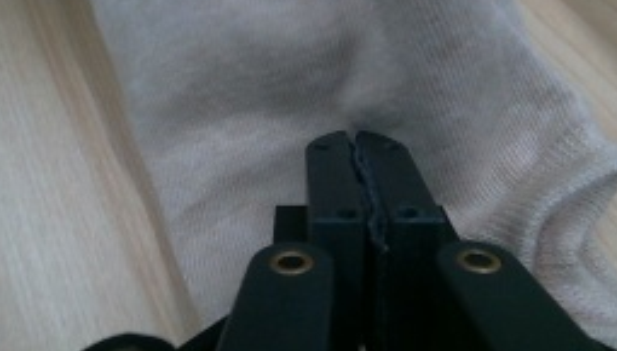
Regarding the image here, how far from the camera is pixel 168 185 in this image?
98 millimetres

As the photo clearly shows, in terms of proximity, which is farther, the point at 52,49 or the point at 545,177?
the point at 52,49

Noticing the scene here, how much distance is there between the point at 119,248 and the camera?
0.109 m

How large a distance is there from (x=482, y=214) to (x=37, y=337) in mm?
87

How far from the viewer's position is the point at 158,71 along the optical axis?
0.321ft

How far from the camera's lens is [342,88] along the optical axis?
3.79 inches

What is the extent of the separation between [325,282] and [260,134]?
0.143 ft

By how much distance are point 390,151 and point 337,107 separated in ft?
0.054

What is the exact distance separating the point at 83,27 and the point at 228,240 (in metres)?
0.072

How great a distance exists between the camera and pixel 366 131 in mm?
95

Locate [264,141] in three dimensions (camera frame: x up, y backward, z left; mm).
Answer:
(6, -98, 8)

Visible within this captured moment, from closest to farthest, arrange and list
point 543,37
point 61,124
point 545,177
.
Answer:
1. point 545,177
2. point 61,124
3. point 543,37

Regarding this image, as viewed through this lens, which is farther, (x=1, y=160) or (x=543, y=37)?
(x=543, y=37)

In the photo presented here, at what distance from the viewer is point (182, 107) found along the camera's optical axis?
98 millimetres

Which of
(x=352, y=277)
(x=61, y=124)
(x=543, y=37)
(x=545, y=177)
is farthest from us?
(x=543, y=37)

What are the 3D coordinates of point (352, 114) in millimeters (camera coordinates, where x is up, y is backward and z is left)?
(11, -98, -8)

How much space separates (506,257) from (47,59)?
111mm

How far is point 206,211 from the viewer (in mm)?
95

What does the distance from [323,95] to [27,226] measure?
0.066 meters

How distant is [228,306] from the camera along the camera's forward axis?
92 millimetres

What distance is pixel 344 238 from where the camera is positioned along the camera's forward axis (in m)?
0.070

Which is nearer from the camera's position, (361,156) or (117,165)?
(361,156)

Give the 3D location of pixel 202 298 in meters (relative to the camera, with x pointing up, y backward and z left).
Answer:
(-0.022, -0.094, 0.019)
